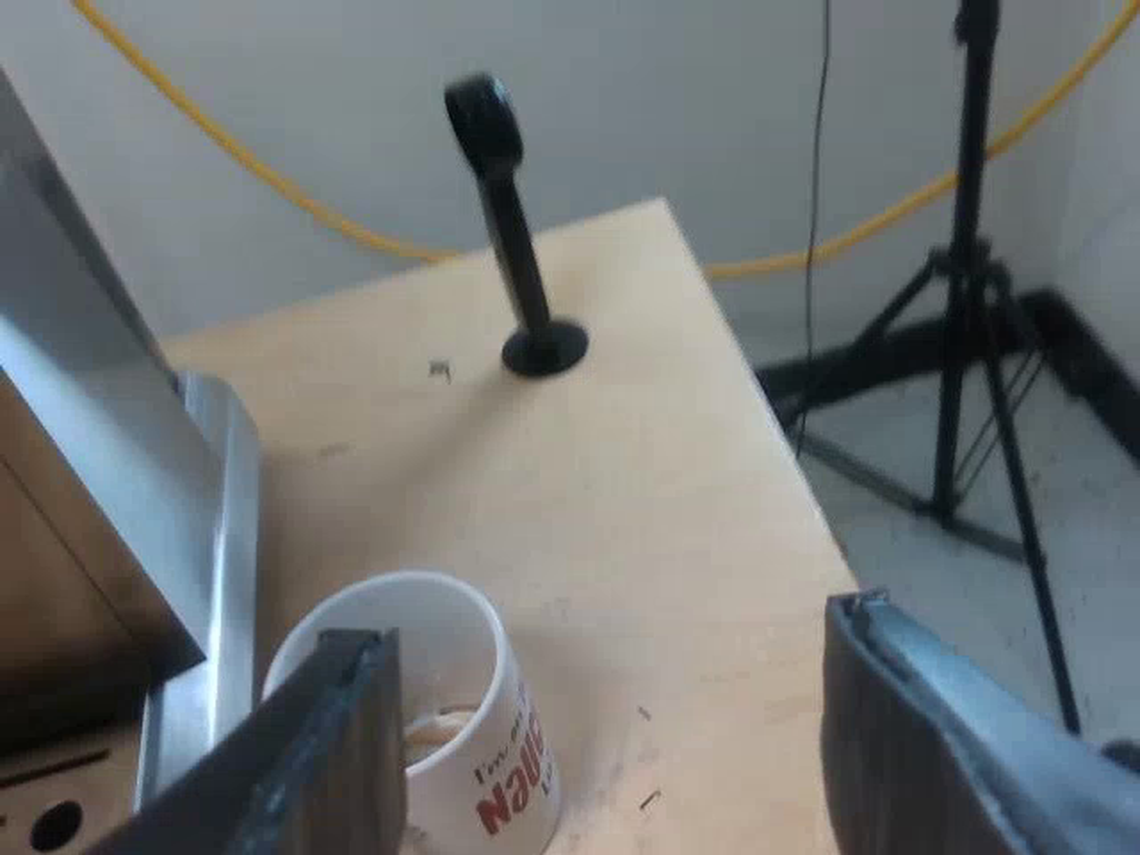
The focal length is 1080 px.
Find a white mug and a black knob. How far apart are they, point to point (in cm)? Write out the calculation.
White mug: pixel (467, 736), depth ≈ 33.3 cm
Black knob: pixel (512, 232), depth ≈ 54.1 cm
Difference in the image plane ≈ 19.5 cm
Depth difference = 54.1 − 33.3 = 20.8 cm
Distance = √(difference in the image plane² + depth difference²) = √(19.5² + 20.8²) = 28.5 cm
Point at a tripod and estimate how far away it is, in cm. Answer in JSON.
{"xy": [971, 339], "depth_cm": 120.5}
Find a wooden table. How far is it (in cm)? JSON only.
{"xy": [624, 481], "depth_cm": 52.4}
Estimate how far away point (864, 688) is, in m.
0.100
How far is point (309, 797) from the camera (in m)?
0.086
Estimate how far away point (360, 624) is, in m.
0.388
